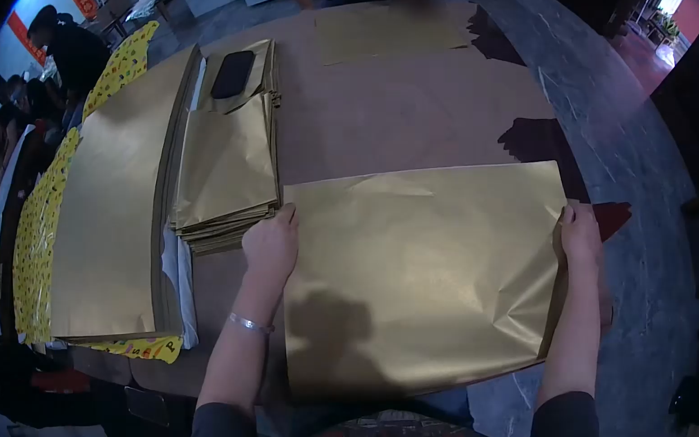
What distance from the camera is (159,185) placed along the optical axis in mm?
396

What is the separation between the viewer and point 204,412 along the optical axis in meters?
0.23

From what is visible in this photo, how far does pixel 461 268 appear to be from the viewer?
384 mm

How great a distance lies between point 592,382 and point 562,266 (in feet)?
0.64

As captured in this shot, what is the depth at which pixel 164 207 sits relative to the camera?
0.40 m

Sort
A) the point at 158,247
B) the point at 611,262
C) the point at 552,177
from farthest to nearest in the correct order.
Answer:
the point at 611,262
the point at 552,177
the point at 158,247

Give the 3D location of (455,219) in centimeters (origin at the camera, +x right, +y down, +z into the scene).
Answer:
(16.4, 0.0, 41.0)

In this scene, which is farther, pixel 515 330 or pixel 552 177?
pixel 552 177

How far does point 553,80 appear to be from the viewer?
1.12m

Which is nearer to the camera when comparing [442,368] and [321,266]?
[442,368]

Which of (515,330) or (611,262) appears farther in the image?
(611,262)

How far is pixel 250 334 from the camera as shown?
316 mm

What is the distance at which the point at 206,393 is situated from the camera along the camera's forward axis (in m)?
0.26

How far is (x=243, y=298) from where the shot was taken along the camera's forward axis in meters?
0.34

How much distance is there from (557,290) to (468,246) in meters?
0.17

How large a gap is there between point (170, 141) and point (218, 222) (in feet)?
0.72

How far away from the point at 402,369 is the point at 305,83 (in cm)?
56.1

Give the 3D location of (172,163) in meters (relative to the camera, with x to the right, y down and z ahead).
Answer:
(-0.340, -0.110, 0.445)

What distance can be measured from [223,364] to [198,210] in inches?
9.12

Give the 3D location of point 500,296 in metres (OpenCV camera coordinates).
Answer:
(0.226, 0.116, 0.361)

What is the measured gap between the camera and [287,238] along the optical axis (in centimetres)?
37.7

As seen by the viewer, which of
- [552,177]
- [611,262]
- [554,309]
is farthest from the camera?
[611,262]

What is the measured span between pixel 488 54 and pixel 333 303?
25.77 inches
